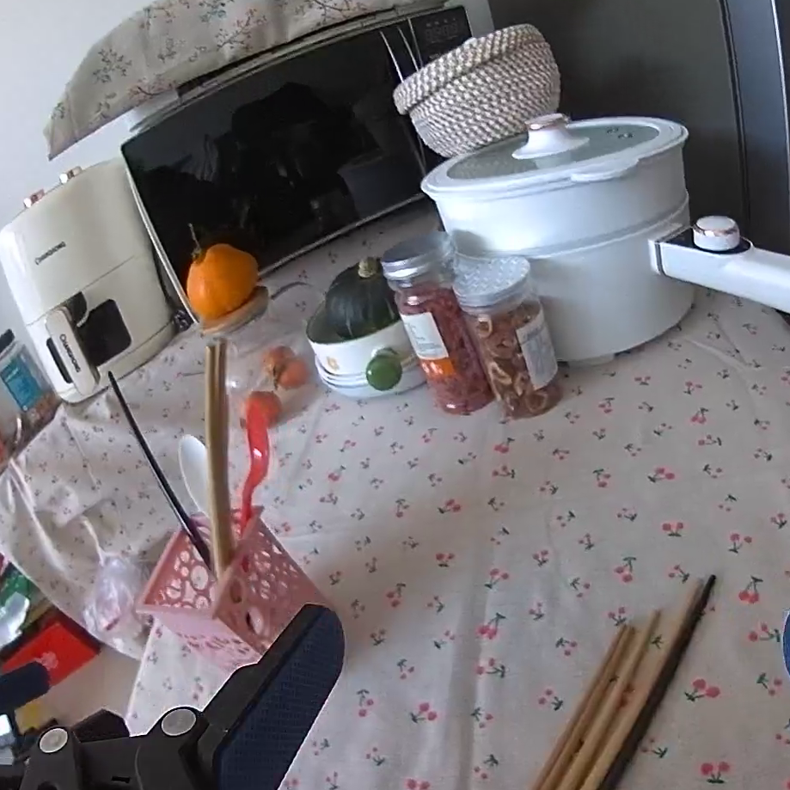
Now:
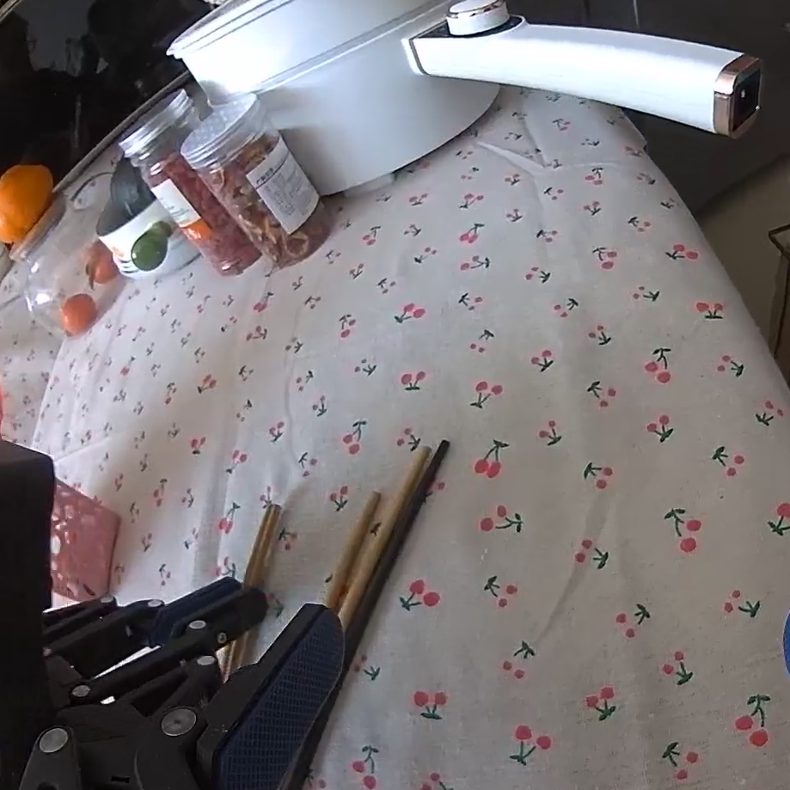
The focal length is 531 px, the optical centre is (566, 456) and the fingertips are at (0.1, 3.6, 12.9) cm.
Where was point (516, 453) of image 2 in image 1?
[769, 586]
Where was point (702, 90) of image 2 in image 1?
out of view
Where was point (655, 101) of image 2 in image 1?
out of view
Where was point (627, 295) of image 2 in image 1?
out of view
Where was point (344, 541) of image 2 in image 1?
[628, 649]
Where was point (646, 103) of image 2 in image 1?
out of view
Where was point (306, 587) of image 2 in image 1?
[588, 685]
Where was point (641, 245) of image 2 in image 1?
out of view
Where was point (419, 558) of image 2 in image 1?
[701, 662]
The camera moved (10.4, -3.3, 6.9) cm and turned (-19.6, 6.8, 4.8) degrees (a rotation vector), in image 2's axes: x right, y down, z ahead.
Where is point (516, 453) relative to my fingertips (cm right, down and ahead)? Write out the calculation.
Match in image 1: (769, 586)
Lens distortion: too large to triangulate
Estimated depth ≈ 22.7 cm
Right of the camera = (x − centre x) × depth / focal length = (516 − 566) × 22.7 / 531 = -2.1 cm
Down from the camera = (y − centre y) × depth / focal length = (453 − 456) × 22.7 / 531 = -0.1 cm
From the fingertips = (right, down, depth) − fingertips = (-2.1, -0.1, 22.7) − (0.1, 3.6, 12.9) = (-2.2, -3.7, 9.8) cm
Between the fingers? no
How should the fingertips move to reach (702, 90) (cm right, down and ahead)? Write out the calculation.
Match in image 1: out of view, so can't triangulate
Estimated depth ≈ 17.9 cm
Right of the camera ≈ 5.7 cm
Down from the camera ≈ -15.4 cm
From the fingertips = (right, down, depth) − fingertips = (5.7, -15.4, 17.9) − (0.1, 3.6, 12.9) = (5.6, -19.0, 5.0) cm
Between the fingers? no
